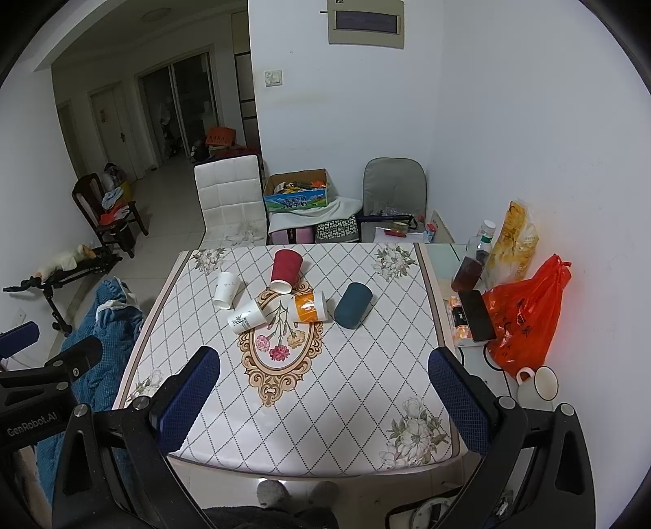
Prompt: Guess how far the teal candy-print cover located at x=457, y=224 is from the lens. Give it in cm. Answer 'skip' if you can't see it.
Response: skip

